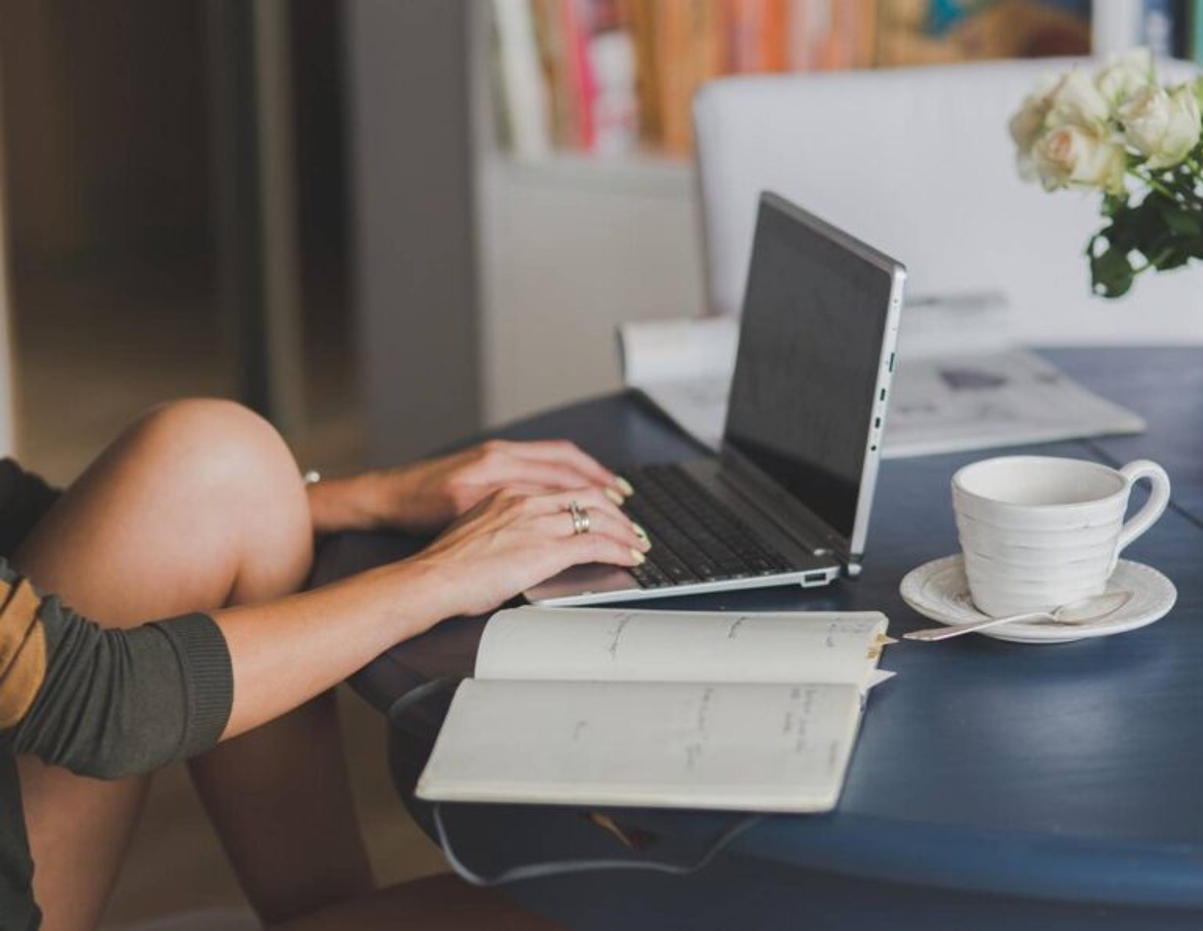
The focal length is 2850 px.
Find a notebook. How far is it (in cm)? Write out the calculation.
Location: (657, 710)
Opposite edges: (445, 724), (887, 677)
Apparent size = sqrt((887 - 445)^2 + (724 - 677)^2) = 444 px
True size ≈ 21.1 cm
Depth = focal length * true size / apparent size = 2850 * 21.1 / 444 = 135.4 cm
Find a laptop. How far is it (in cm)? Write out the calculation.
Location: (776, 431)
Opposite edges: (682, 594), (870, 246)
Apparent size = sqrt((870 - 682)^2 + (594 - 246)^2) = 396 px
True size ≈ 22.5 cm
Depth = focal length * true size / apparent size = 2850 * 22.5 / 396 = 161.9 cm
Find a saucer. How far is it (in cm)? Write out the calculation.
Location: (959, 607)
Opposite edges: (903, 597), (1172, 607)
Apparent size = sqrt((1172 - 903)^2 + (607 - 597)^2) = 269 px
True size ≈ 14.1 cm
Depth = focal length * true size / apparent size = 2850 * 14.1 / 269 = 149.4 cm
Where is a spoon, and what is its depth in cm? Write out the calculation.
Location: (1039, 616)
Opposite edges: (904, 637), (1131, 599)
Apparent size = sqrt((1131 - 904)^2 + (637 - 599)^2) = 230 px
True size ≈ 11.8 cm
Depth = focal length * true size / apparent size = 2850 * 11.8 / 230 = 146.2 cm
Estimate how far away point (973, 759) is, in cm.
133.8
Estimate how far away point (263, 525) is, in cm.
166.7
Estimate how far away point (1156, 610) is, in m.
1.464
